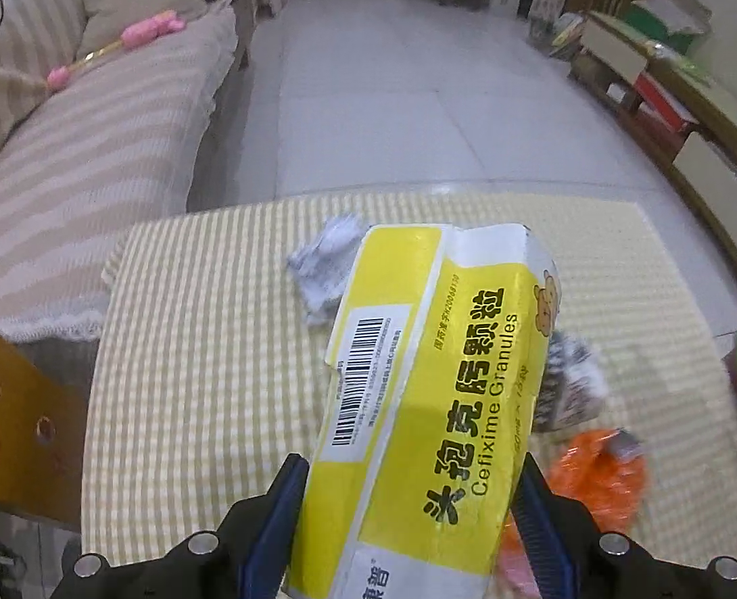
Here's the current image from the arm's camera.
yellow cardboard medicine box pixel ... x=423, y=418
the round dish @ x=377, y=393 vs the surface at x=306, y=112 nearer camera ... not in frame
